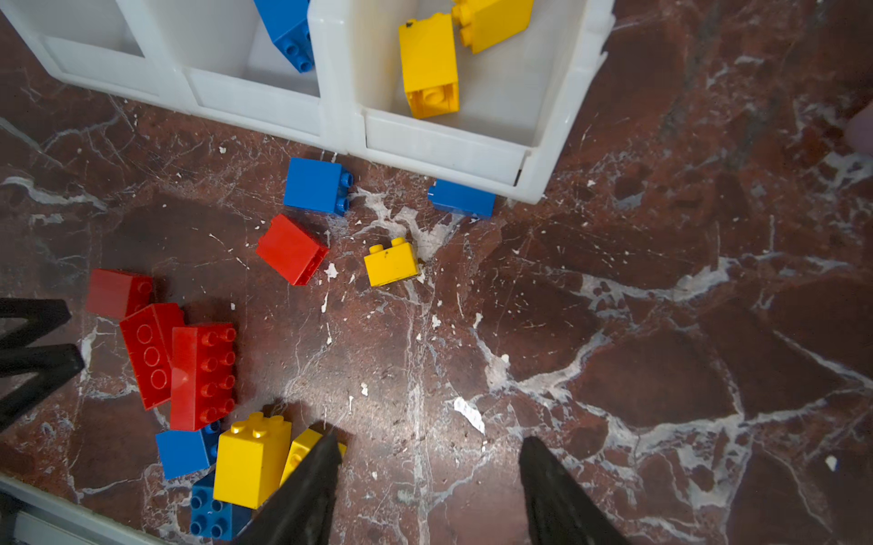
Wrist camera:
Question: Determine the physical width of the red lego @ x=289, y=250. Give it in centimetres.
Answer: Approx. 4.1 cm

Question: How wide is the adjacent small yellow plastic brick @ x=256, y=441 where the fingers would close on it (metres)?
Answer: Approx. 0.042 m

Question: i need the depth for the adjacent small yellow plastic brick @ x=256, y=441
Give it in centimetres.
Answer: Approx. 19.5 cm

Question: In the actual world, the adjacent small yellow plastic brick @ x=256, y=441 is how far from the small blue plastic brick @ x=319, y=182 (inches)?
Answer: Approx. 6.4 in

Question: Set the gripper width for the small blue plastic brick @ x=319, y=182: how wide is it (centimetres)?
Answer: Approx. 4.2 cm

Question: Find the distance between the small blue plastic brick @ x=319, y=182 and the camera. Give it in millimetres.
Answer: Approx. 209 mm

